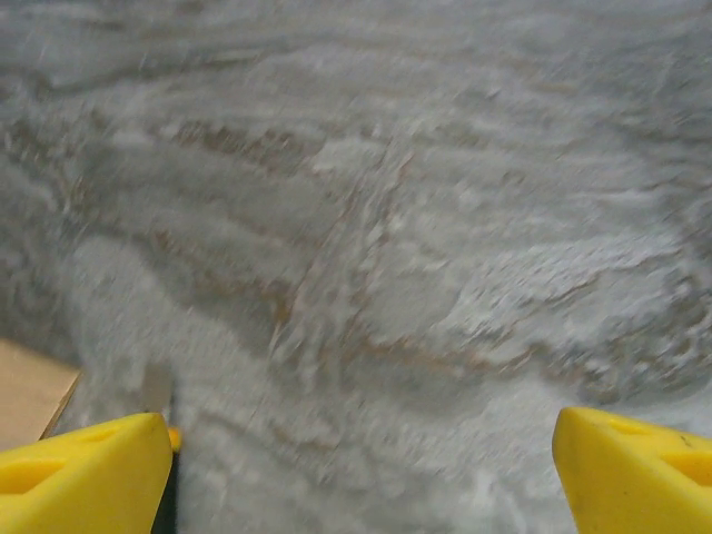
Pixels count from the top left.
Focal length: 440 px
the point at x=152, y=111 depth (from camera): 14.1 in
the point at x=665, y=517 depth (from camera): 2.5 in
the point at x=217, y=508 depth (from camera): 8.8 in
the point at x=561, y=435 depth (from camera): 3.6 in
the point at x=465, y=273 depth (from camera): 10.6 in
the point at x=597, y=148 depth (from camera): 11.8 in
